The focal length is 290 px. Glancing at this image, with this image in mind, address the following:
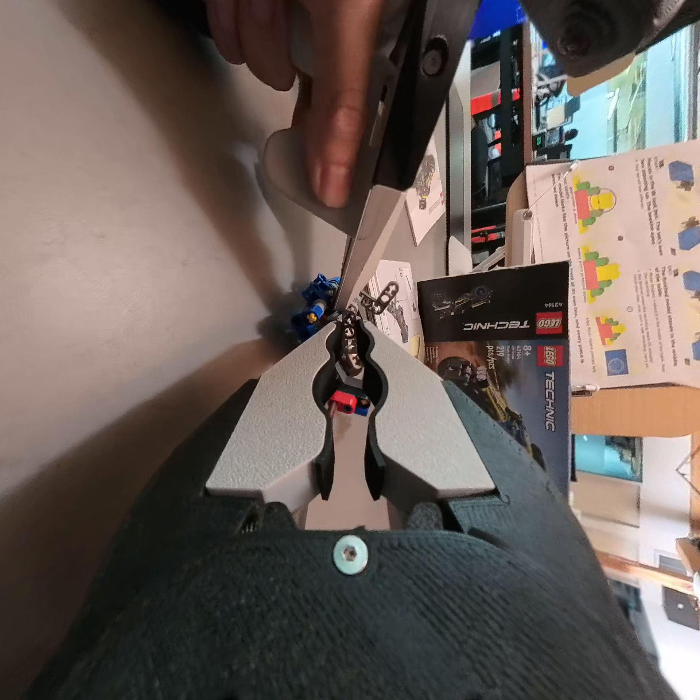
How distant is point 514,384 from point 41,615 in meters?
0.330

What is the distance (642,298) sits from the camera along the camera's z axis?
35.6cm

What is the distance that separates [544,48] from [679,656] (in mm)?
7737

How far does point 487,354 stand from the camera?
0.984 feet

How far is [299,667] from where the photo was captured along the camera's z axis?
0.039 meters

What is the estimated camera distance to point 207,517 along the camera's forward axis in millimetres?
58

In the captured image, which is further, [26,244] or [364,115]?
[364,115]

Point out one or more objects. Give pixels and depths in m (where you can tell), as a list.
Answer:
- dark holed beam (350,341)
- set box (511,359): 0.289 m

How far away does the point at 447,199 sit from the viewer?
1.505 ft

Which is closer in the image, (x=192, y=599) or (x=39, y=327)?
(x=192, y=599)

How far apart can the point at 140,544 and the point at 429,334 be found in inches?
12.22

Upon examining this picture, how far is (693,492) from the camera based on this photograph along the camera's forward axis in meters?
4.812

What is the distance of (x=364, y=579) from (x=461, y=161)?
634 mm

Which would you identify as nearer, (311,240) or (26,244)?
(26,244)

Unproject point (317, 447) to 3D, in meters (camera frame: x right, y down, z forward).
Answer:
(-0.008, 0.024, 0.073)

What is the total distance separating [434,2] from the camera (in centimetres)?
8.4

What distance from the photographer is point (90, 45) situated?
0.319 feet

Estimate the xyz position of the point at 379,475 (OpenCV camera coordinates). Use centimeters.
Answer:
(0.7, 3.1, 7.2)
